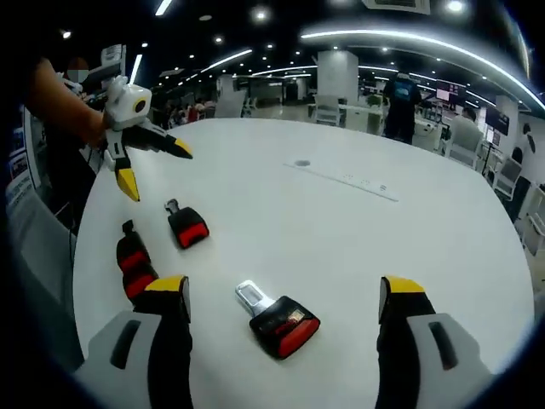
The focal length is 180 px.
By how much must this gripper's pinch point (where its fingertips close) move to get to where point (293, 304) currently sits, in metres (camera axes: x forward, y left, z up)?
(0.024, -0.011, -0.036)

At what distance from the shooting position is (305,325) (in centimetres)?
12.9

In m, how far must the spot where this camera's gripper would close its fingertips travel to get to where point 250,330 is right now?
0.079

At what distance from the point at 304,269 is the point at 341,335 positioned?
0.096 m

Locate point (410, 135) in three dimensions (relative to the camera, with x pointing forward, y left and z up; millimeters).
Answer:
(1884, -1875, 926)

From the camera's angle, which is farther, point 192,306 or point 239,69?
point 239,69

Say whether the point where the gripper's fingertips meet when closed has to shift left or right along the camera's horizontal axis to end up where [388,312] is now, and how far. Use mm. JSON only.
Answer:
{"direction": "right", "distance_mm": 41}

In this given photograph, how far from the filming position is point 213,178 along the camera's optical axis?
0.441m

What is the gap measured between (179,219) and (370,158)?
1.861 ft

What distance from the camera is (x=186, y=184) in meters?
0.421

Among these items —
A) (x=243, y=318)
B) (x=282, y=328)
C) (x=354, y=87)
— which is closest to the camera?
(x=282, y=328)

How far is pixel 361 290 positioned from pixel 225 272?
169 mm

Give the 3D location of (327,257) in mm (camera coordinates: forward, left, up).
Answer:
(225, -67, -75)

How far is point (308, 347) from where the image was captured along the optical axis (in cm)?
12.9

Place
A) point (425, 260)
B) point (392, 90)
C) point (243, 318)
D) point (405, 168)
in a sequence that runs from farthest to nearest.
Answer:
point (392, 90), point (405, 168), point (425, 260), point (243, 318)

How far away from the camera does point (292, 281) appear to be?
0.648 ft

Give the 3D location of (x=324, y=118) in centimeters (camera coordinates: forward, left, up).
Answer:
(260.8, -76.8, 133.5)

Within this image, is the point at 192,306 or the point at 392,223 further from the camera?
the point at 392,223

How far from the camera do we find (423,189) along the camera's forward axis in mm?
359

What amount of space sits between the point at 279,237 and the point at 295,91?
6.080 meters

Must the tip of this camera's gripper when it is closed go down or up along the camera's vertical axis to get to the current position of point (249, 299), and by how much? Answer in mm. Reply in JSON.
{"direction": "down", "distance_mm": 45}

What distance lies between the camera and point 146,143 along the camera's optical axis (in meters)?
0.246

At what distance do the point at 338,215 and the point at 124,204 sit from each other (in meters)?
0.521

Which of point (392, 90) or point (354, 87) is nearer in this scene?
point (392, 90)

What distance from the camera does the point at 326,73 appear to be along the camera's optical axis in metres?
3.938

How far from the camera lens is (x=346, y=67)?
3.511 m

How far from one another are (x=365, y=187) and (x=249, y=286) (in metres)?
0.321
